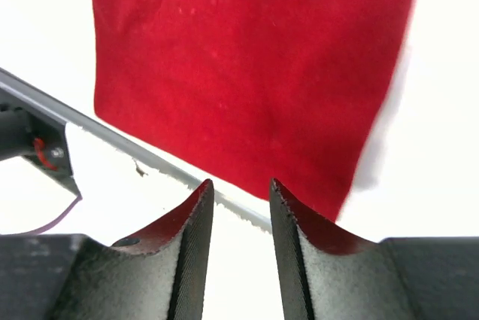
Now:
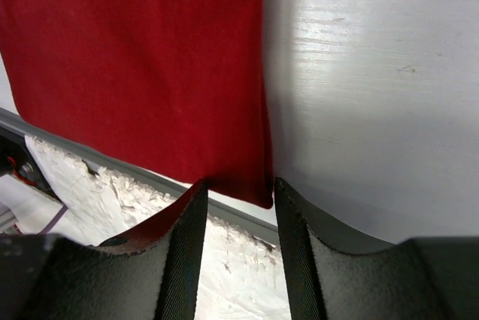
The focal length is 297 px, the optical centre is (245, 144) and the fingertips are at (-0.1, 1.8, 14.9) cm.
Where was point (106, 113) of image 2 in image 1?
[205, 131]
